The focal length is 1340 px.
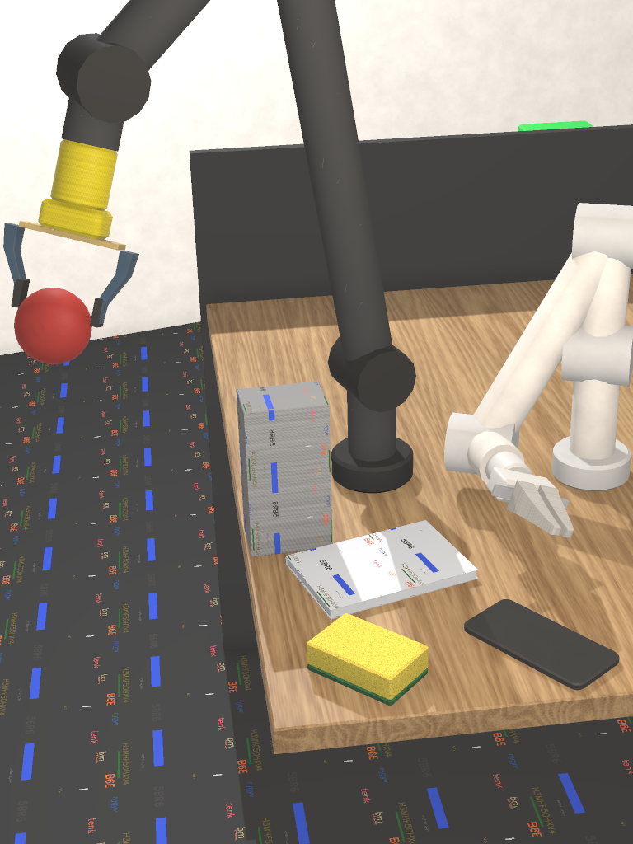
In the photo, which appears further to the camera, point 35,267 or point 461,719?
point 35,267

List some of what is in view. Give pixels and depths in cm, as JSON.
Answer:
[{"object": "box", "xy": [285, 467], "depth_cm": 146.5}, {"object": "phone", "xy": [542, 644], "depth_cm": 132.9}]

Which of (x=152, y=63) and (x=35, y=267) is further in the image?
(x=35, y=267)

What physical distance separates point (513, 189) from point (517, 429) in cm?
74.0

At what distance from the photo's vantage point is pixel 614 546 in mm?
1506

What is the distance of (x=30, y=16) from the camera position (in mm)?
3528

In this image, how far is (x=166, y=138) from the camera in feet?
12.460

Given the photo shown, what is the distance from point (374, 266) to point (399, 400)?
0.169 meters

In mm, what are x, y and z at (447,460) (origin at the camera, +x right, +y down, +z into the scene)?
(155, 45, 1593)

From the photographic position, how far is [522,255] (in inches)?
89.22

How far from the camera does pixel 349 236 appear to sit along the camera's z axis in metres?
1.496

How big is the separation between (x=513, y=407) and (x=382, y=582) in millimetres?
285

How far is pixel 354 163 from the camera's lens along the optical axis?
4.807 ft

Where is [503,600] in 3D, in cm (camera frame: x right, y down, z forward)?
(19.5, 18.6, 140.0)

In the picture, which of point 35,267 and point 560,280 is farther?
point 35,267

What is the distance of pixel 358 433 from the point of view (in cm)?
162.3

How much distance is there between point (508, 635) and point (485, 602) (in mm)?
73

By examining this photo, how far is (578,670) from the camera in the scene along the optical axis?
1.289 metres
